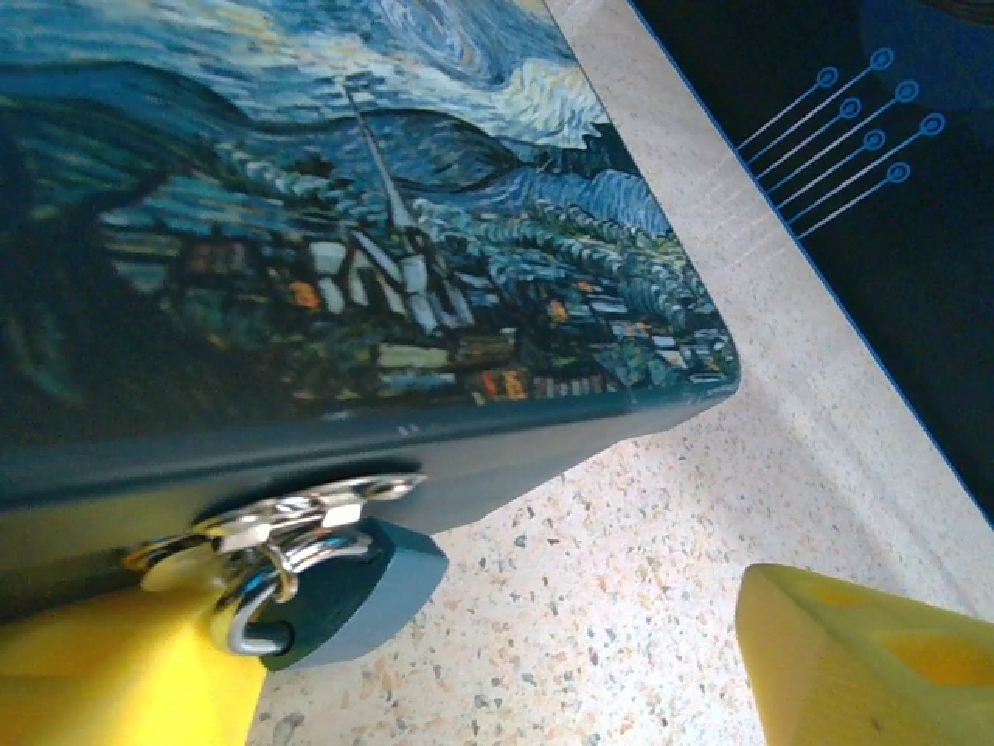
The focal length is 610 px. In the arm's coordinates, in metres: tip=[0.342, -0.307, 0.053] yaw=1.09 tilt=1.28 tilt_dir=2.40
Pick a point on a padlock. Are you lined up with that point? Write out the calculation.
Padlock: pixel (351, 592)
Spot straight below the gripper: (371, 653)
Error right in the picture ≈ -0.023 m
Error up in the picture ≈ -0.004 m
Picture right, in the arm's axes = (cos(yaw), sin(yaw)) = (cos(1.09), sin(1.09)) = (0.462, 0.887)
Picture up, in the arm's axes = (-sin(yaw), cos(yaw)) = (-0.887, 0.462)
Move = error right · picture right + error up · picture up = -0.023 · (0.462, 0.887) + (-0.004) · (-0.887, 0.462) = (-0.007, -0.022) m
New position = tip + move = (0.342, -0.307) + (-0.007, -0.022) = (0.335, -0.329) m
Length of the move = √((-0.007)² + (-0.022)²) = 0.023 m
Lined up (within 0.02 m)? 0.023 ≥ 0.02, so no
